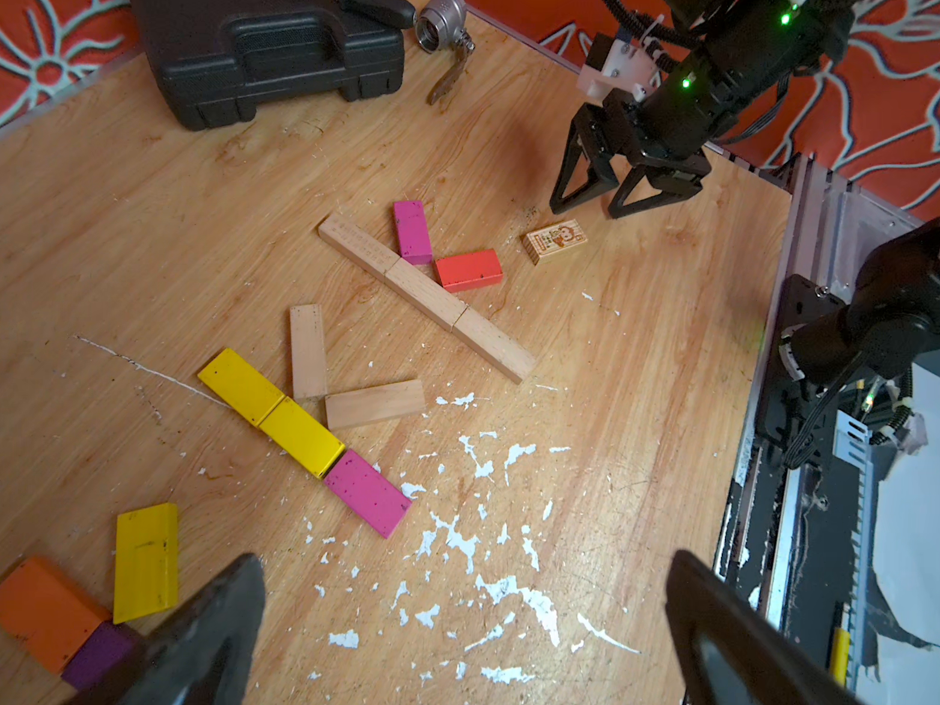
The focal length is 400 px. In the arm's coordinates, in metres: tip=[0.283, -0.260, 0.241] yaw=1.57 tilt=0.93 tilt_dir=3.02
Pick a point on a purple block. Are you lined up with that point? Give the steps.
Purple block: pixel (96, 654)
Going straight down, the gripper lands at: (418, 557)
Offset right in the image ≈ -0.186 m
Offset up in the image ≈ -0.045 m
Image right, in the arm's axes = (cos(yaw), sin(yaw)) = (cos(1.57), sin(1.57)) = (0.001, 1.000)
Image up, in the arm's axes = (-sin(yaw), cos(yaw)) = (-1.000, 0.001)
Move = offset right * image right + offset up * image up = -0.186 * (0.001, 1.000) + (-0.045) * (-1.000, 0.001) = (0.045, -0.186) m
Goal = tip + move = (0.283, -0.260) + (0.045, -0.186) = (0.328, -0.446) m
Distance to move = sqrt(0.045^2 + (-0.186)^2) = 0.191 m
Lined up (within 0.02 m)? 0.191 >= 0.02, so no
